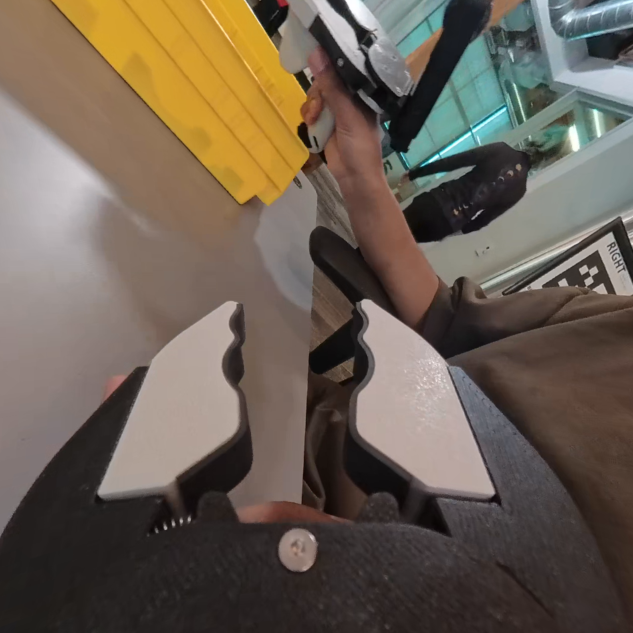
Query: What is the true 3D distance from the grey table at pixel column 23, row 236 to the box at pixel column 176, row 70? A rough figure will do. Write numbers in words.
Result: Twenty-two centimetres
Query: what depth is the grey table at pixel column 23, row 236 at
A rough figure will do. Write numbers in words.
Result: Seventeen centimetres
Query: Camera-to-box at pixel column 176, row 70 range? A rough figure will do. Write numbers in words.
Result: Thirty centimetres
